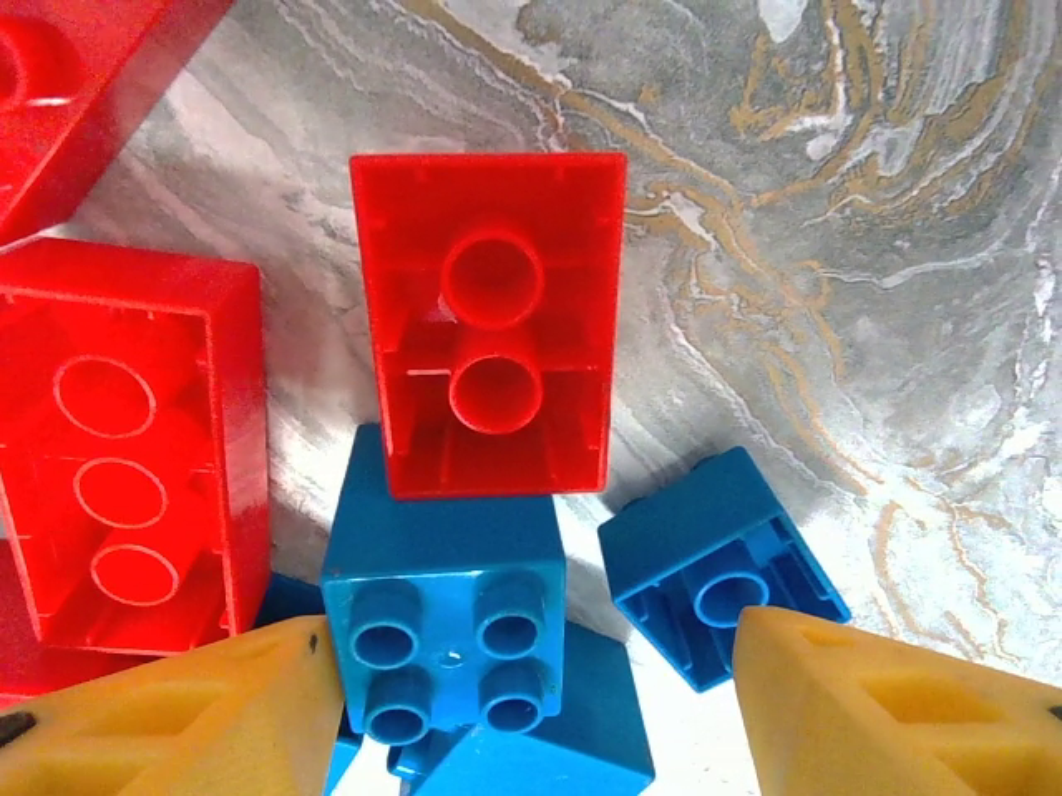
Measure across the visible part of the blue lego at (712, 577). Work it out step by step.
Real size ≈ 3.1 cm
Endpoints: (637, 626), (794, 526)
Apparent size = √((794 − 637)² + (626 − 526)²) = 186 px
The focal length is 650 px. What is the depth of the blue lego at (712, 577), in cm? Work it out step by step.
Depth = focal length × real size ÷ apparent size = 650 × 3.1 ÷ 186 = 10.8 cm
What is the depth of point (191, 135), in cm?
9.1
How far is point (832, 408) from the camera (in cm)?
12.1
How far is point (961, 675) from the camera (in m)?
0.069
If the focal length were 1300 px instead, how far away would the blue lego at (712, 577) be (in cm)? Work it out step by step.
Depth = focal length × real size ÷ apparent size = 1300 × 3.1 ÷ 186 = 21.7 cm
